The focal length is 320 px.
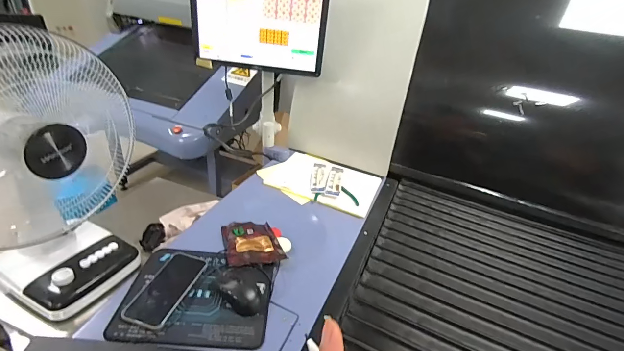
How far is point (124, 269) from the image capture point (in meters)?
0.947

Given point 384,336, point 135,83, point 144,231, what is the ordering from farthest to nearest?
point 135,83, point 144,231, point 384,336

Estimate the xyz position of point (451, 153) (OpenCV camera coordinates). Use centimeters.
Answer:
(66.2, -10.3, 153.7)

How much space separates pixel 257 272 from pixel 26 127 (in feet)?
1.993

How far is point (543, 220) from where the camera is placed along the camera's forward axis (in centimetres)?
93.3

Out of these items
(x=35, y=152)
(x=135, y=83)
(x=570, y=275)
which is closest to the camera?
(x=35, y=152)

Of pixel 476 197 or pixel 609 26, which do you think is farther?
pixel 609 26

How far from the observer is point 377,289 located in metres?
0.689

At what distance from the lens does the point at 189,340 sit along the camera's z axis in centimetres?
52.1

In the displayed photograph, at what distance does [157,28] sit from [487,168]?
2.162 meters

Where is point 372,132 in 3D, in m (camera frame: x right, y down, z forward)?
(0.190, -0.136, 1.026)

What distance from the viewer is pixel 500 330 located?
61.4 cm

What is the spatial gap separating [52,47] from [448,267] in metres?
1.050

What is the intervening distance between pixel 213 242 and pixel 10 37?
23.56 inches

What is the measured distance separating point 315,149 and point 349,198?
248mm

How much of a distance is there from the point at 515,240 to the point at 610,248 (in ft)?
0.824

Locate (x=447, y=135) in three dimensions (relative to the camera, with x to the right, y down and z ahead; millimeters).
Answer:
(631, -188, 1503)

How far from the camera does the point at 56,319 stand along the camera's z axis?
0.811m

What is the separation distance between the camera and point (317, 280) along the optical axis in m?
0.676

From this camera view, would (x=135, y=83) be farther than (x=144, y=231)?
Yes

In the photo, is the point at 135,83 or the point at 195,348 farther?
the point at 135,83

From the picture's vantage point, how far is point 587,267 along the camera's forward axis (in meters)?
0.834

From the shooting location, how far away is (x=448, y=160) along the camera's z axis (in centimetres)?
155.9
